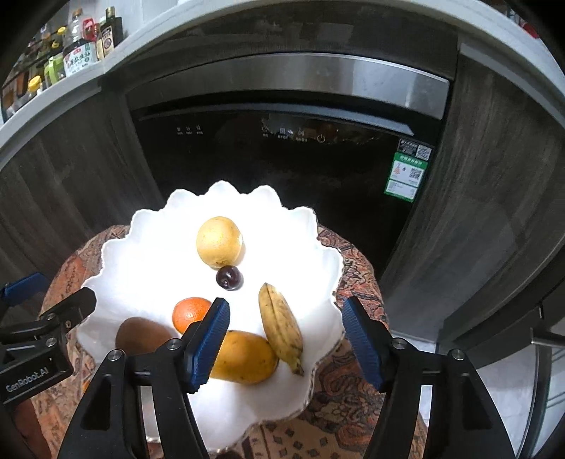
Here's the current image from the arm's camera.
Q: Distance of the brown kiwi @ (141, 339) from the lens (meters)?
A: I'd say 0.153m.
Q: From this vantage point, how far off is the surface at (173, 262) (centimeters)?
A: It's about 25.7cm away.
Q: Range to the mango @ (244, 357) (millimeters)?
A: That's 157mm.
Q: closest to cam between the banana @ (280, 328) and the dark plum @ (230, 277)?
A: Going with the banana.
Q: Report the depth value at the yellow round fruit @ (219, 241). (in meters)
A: 0.224m or so.
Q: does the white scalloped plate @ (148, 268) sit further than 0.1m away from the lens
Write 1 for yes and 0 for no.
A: 1
